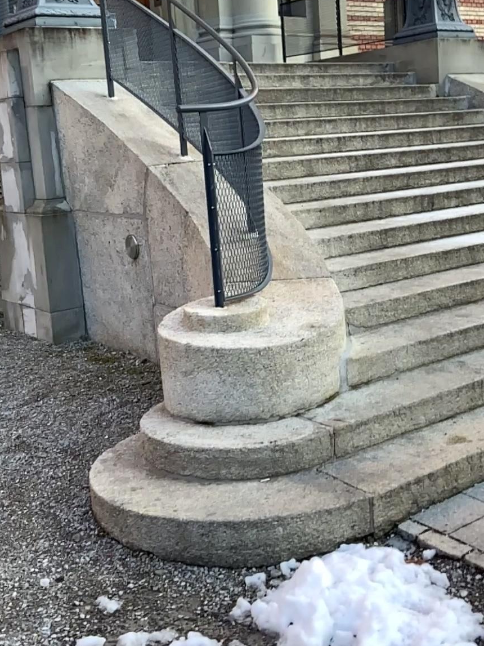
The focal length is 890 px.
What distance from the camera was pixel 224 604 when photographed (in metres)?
3.02

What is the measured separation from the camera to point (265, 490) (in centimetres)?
344

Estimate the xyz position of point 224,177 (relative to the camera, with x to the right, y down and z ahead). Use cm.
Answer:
(-9, -70, 429)

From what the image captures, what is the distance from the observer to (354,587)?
2952 millimetres

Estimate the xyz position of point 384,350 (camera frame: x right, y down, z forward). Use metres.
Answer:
(0.69, 0.14, 4.35)

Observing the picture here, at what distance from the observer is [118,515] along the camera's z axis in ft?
11.4

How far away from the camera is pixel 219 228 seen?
14.8ft

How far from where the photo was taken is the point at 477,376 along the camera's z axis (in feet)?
14.2

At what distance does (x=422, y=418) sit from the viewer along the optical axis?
3977 mm

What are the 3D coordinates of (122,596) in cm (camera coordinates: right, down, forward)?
(-40, 91, 314)

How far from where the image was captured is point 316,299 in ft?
13.9

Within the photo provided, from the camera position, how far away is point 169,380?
3.83 m
